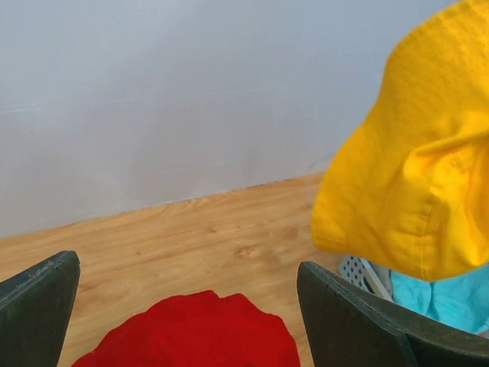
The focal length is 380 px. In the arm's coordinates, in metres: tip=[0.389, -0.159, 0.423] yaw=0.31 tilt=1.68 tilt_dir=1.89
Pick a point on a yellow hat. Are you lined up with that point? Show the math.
Yellow hat: pixel (431, 179)
Spot straight below the gripper: below the image
Error right in the image: about 0.174 m
Error up in the image: about 0.116 m
Image right, in the arm's axes = (cos(yaw), sin(yaw)) = (cos(0.31), sin(0.31)) = (0.952, 0.305)
Image up, in the arm's axes = (-sin(yaw), cos(yaw)) = (-0.305, 0.952)
Move = error right * image right + error up * image up = 0.174 * (0.952, 0.305) + 0.116 * (-0.305, 0.952) = (0.130, 0.164) m
Goal = tip + move = (0.389, -0.159) + (0.130, 0.164) = (0.519, 0.005) m
Distance to move = sqrt(0.130^2 + 0.164^2) = 0.209 m
Lined up (within 0.02 m)? 0.209 >= 0.02, so no
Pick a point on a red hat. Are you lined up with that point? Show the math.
Red hat: pixel (193, 366)
Spot straight below the gripper: below the image
Error right in the image: about 0.030 m
Error up in the image: about 0.040 m
Image right, in the arm's axes = (cos(yaw), sin(yaw)) = (cos(0.31), sin(0.31)) = (0.952, 0.305)
Image up, in the arm's axes = (-sin(yaw), cos(yaw)) = (-0.305, 0.952)
Move = error right * image right + error up * image up = 0.030 * (0.952, 0.305) + 0.040 * (-0.305, 0.952) = (0.016, 0.047) m
Goal = tip + move = (0.389, -0.159) + (0.016, 0.047) = (0.405, -0.112) m
Distance to move = sqrt(0.016^2 + 0.047^2) = 0.050 m
Lined up (within 0.02 m)? 0.050 >= 0.02, so no
